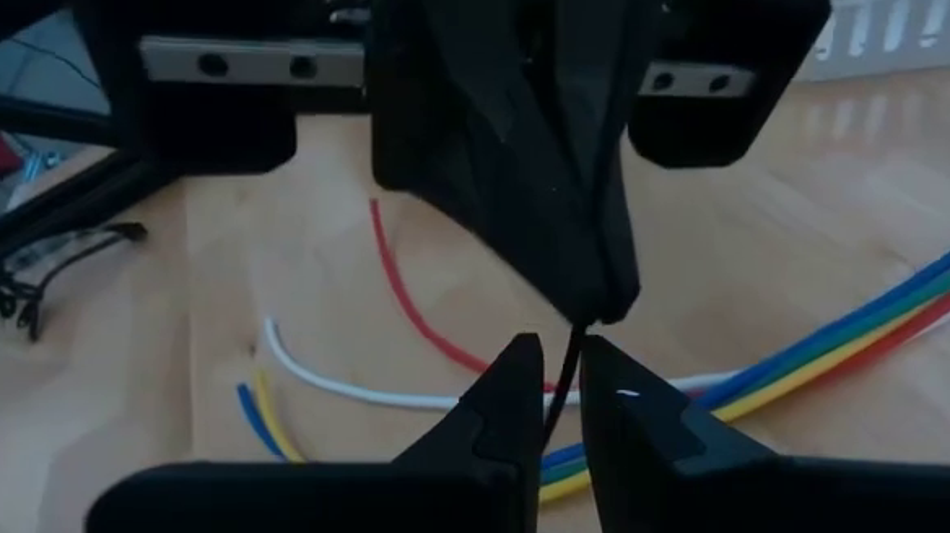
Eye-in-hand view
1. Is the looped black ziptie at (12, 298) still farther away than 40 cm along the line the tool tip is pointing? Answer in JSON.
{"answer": false}
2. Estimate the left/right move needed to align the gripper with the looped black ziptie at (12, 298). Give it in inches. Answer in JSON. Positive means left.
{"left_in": 13.8}
